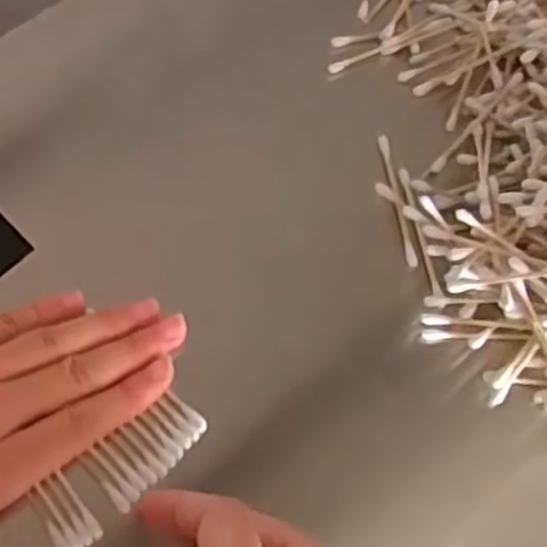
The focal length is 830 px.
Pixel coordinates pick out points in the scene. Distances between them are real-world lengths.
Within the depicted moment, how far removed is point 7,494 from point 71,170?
165.8 centimetres

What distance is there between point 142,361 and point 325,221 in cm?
150.0

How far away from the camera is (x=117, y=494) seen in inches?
13.15

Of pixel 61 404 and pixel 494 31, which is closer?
pixel 61 404

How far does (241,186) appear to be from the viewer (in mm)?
1871

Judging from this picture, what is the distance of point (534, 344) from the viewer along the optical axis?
0.38m

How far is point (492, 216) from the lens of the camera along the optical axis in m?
0.39

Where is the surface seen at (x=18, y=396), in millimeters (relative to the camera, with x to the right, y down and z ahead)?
(-101, 48, 324)

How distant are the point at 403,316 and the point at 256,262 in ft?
1.17

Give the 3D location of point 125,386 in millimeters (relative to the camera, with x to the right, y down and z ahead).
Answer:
(-61, 45, 339)

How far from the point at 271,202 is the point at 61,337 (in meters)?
1.55

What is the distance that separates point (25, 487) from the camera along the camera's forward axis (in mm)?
318

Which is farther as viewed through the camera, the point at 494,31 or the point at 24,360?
the point at 494,31

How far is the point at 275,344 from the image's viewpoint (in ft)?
6.31

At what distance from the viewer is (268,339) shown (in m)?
1.92

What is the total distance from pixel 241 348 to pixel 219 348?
4.9 centimetres

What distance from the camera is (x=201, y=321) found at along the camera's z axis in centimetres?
191.6

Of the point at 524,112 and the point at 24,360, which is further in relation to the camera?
the point at 524,112

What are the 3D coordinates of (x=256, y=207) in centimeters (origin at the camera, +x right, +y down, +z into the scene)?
(-4.0, -15.1, 187.0)

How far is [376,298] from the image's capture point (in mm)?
1808

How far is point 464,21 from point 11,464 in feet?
1.07
